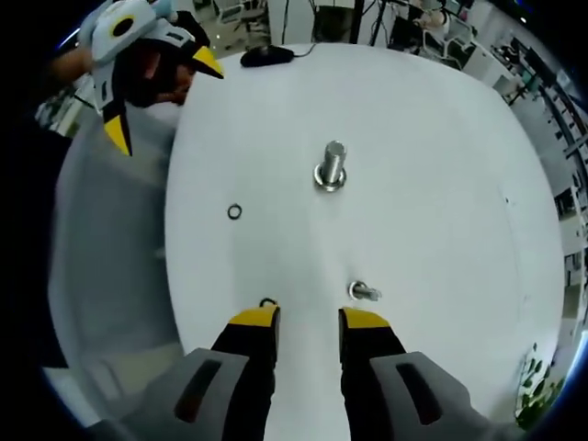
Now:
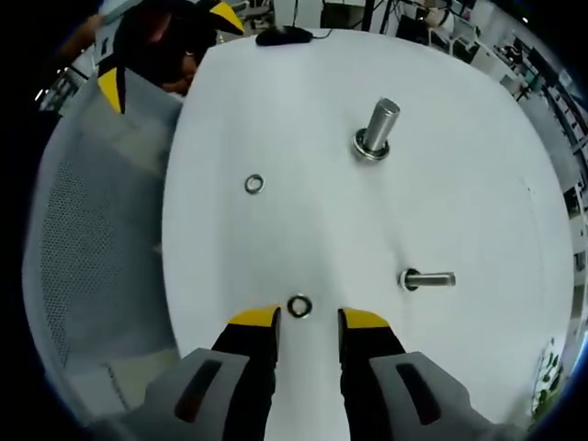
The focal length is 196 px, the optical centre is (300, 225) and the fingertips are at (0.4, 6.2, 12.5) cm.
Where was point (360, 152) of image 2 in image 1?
[319, 184]
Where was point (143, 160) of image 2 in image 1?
[146, 177]
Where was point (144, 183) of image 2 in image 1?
[147, 196]
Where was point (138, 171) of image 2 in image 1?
[141, 187]
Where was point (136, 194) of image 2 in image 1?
[140, 208]
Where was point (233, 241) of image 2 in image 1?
[221, 255]
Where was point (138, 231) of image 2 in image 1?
[143, 240]
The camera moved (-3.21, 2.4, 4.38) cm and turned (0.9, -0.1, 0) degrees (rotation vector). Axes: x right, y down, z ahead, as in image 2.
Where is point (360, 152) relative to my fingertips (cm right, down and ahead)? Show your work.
In image 1: (319, 184)
Lens distortion: too large to triangulate
Depth by eye ≈ 16.0 cm
Right of the camera ≈ 5.3 cm
Down from the camera ≈ -6.4 cm
Offset = (right, down, depth) − fingertips = (5.3, -6.4, 16.0) − (0.4, 6.2, 12.5) = (4.9, -12.6, 3.5) cm
Is that point where the fingertips would close? no
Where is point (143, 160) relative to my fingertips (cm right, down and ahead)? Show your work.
In image 1: (146, 177)
Lens distortion: too large to triangulate
Depth by eye ≈ 16.9 cm
Right of the camera ≈ -18.9 cm
Down from the camera ≈ -7.8 cm
Offset = (right, down, depth) − fingertips = (-18.9, -7.8, 16.9) − (0.4, 6.2, 12.5) = (-19.3, -14.0, 4.4) cm
Is that point where the fingertips would close? no
